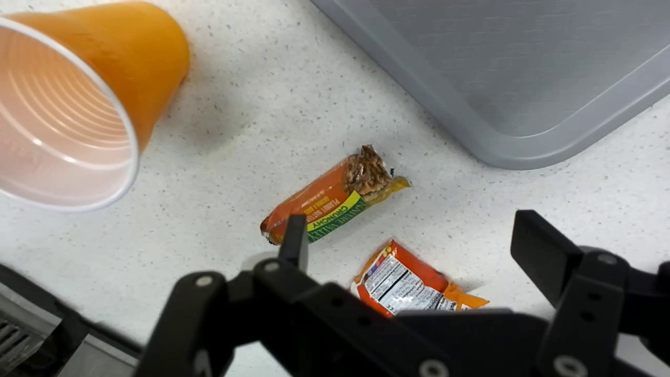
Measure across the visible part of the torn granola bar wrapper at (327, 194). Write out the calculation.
Physical span ≈ 4.2 cm
Edges: (318, 178), (344, 223)
Apparent span = √((344 − 318)² + (223 − 178)²) = 52 px
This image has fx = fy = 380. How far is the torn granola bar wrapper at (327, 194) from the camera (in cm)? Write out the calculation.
Distance from the camera = focal length × physical span / apparent span = 380 × 4.2 / 52 = 30.7 cm
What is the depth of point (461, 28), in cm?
24.3
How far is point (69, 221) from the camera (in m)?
0.35
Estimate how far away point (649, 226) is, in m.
0.34
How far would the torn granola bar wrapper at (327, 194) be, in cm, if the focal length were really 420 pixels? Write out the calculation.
Distance from the camera = focal length × physical span / apparent span = 420 × 4.2 / 52 = 33.9 cm
